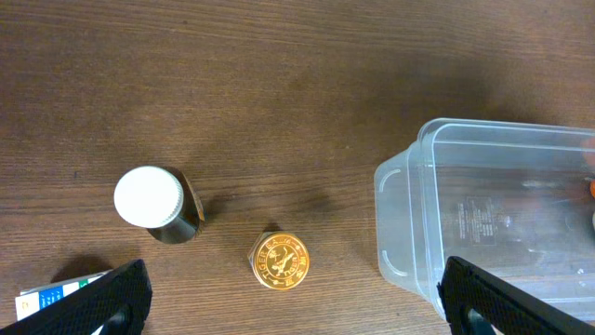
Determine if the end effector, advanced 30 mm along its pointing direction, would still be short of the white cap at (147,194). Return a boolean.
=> true
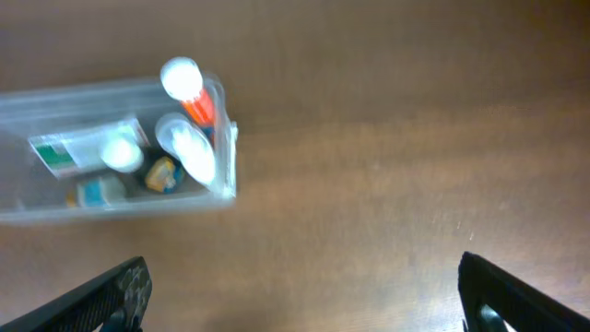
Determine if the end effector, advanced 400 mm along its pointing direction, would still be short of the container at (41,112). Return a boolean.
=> false
